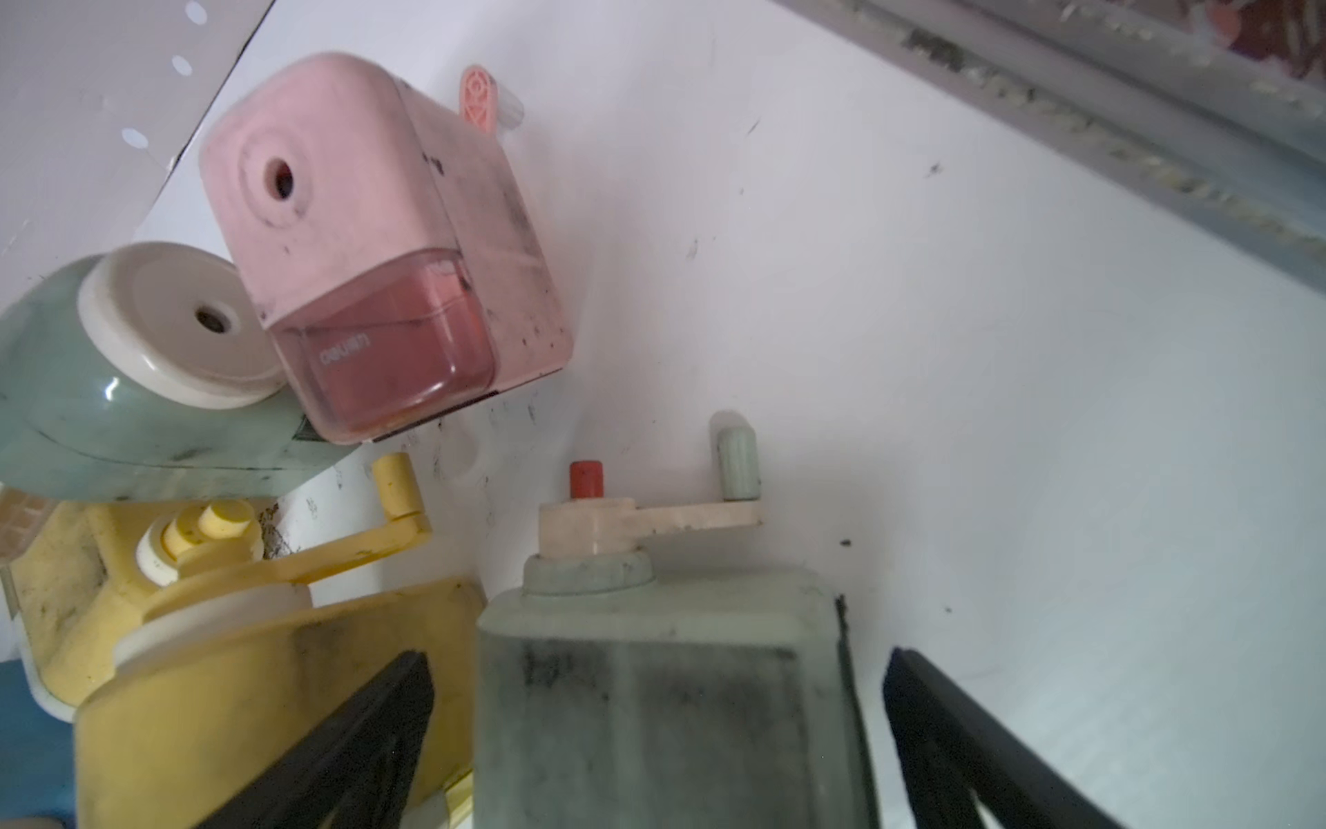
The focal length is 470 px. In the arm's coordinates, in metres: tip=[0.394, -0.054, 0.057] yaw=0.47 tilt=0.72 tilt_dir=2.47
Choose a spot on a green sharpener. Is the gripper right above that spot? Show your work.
Green sharpener: at (667, 738)
Where the gripper would land: (661, 676)
Error right in the picture ~ 0.004 m
Error up in the picture ~ -0.007 m
Picture right, in the arm's axes = (cos(yaw), sin(yaw)) = (cos(0.47), sin(0.47)) = (0.892, 0.453)
Picture up, in the arm's axes = (-sin(yaw), cos(yaw)) = (-0.453, 0.892)
Move = error right * picture right + error up * picture up = 0.004 * (0.892, 0.453) + (-0.007) * (-0.453, 0.892) = (0.007, -0.004) m
Target = tip + move = (0.394, -0.054) + (0.007, -0.004) = (0.401, -0.058) m
Length of the move = sqrt(0.007**2 + (-0.004)**2) = 0.008 m
Lined up (within 0.02 m)? 0.008 < 0.02, so yes
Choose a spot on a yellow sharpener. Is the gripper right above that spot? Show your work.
Yellow sharpener: at (236, 674)
Where the gripper would land: (661, 676)
Error right in the picture ~ -0.082 m
Error up in the picture ~ -0.001 m
Picture right, in the arm's axes = (cos(yaw), sin(yaw)) = (cos(0.47), sin(0.47)) = (0.892, 0.453)
Picture up, in the arm's axes = (-sin(yaw), cos(yaw)) = (-0.453, 0.892)
Move = error right * picture right + error up * picture up = -0.082 * (0.892, 0.453) + (-0.001) * (-0.453, 0.892) = (-0.073, -0.038) m
Target = tip + move = (0.394, -0.054) + (-0.073, -0.038) = (0.321, -0.092) m
Length of the move = sqrt((-0.073)**2 + (-0.038)**2) = 0.082 m
Lined up (within 0.02 m)? 0.082 >= 0.02, so no
